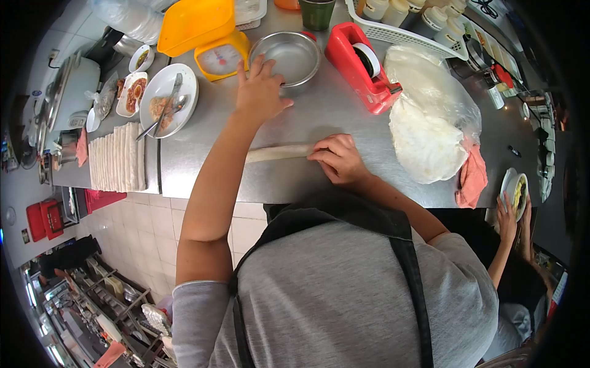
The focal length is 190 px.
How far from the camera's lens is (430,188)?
15.12 inches

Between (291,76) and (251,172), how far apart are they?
0.776 ft

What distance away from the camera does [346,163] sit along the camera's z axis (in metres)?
0.327

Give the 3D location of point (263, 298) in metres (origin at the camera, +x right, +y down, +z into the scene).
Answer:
(-0.027, 0.113, 0.175)

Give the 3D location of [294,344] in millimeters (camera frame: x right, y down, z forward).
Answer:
(4, 140, 130)

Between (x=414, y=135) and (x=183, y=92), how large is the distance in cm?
58.6

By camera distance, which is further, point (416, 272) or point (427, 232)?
point (427, 232)

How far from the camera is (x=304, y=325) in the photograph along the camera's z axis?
0.470 ft

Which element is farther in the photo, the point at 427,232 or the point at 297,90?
the point at 297,90

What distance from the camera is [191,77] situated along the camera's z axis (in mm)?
373

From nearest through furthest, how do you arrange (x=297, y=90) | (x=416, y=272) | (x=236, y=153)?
(x=416, y=272)
(x=236, y=153)
(x=297, y=90)

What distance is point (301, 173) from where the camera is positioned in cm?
69.7

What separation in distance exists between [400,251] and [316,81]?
1.320 ft

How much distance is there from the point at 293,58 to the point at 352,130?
0.699 feet

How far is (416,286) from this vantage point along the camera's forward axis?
0.439 ft

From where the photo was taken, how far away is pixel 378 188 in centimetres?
35.1

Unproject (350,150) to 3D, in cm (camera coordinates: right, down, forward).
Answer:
(11.3, -7.6, 33.3)

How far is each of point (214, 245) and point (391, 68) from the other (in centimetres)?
50.0

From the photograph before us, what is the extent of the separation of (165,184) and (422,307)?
1.918 feet

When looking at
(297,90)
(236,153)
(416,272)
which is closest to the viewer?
(416,272)

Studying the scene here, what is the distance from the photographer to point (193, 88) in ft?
1.272

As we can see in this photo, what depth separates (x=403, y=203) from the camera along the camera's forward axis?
32.8 cm

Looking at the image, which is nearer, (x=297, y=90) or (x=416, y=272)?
(x=416, y=272)
